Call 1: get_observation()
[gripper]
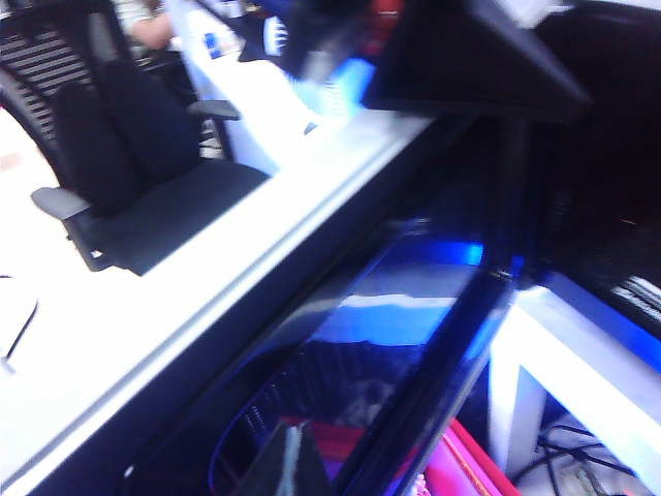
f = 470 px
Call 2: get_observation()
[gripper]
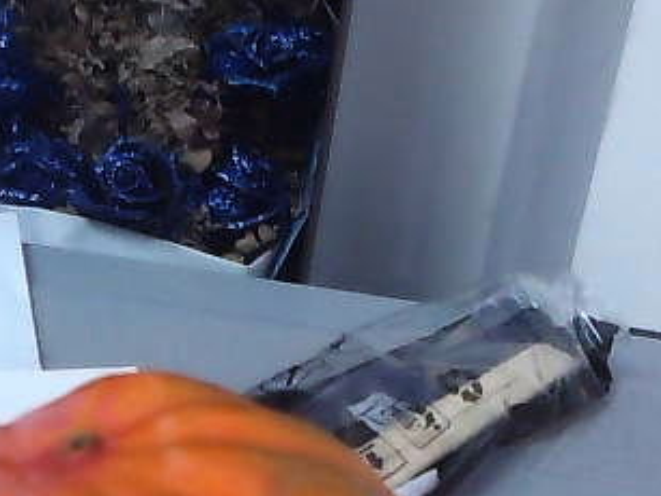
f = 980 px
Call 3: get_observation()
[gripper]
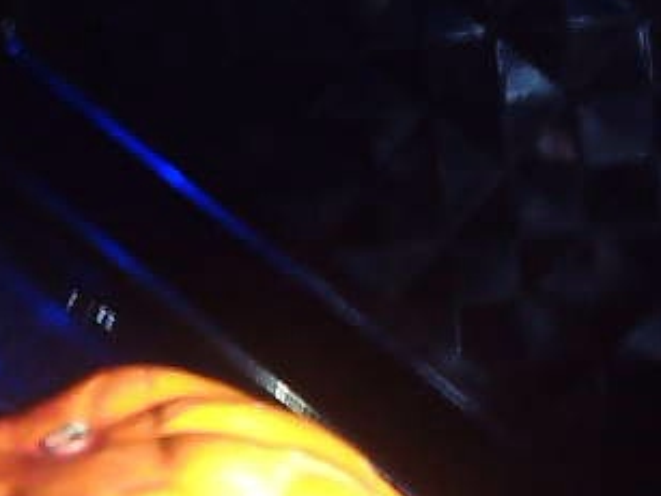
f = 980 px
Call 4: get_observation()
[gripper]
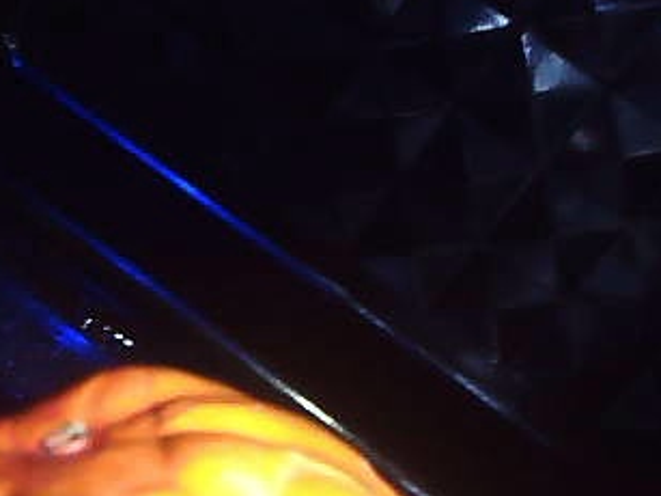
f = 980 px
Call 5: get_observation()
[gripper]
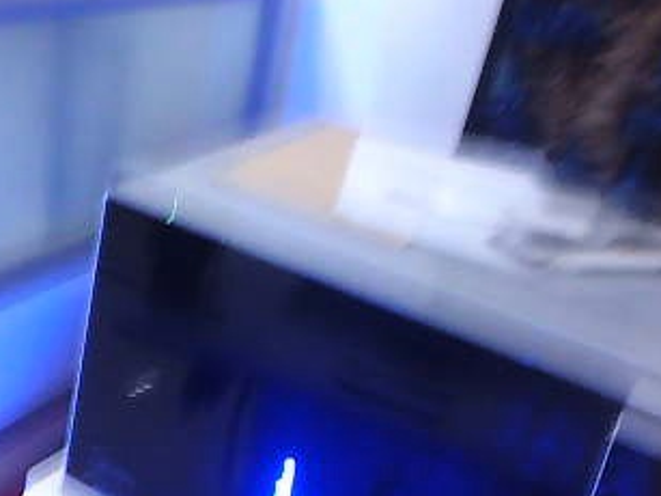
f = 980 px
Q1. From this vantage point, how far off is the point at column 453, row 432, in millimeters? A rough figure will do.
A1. 562 mm.

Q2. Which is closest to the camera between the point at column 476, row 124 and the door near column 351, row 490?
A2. The door near column 351, row 490.

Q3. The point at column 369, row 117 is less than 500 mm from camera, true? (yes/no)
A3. No.

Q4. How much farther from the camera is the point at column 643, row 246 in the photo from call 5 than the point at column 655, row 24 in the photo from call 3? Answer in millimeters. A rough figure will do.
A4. 424 mm.

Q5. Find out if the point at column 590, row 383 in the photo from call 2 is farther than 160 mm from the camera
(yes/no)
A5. Yes.

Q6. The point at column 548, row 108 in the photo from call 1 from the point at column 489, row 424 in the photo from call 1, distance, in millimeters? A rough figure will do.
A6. 587 mm.

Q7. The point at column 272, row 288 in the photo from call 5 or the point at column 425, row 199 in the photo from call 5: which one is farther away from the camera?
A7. The point at column 425, row 199 in the photo from call 5.

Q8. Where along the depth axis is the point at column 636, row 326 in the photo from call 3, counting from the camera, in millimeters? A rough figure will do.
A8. 272 mm.

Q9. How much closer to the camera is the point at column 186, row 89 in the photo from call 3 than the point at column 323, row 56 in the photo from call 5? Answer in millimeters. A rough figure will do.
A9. 953 mm.

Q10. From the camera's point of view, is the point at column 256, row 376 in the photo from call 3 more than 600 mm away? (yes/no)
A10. No.

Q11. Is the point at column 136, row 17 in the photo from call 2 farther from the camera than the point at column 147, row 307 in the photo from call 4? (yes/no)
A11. Yes.

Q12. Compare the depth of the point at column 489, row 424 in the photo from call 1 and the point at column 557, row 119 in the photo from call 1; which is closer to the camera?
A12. The point at column 557, row 119 in the photo from call 1.

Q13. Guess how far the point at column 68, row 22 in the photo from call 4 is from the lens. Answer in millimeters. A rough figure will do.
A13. 266 mm.

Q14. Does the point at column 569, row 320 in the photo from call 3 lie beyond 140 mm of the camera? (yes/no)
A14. Yes.

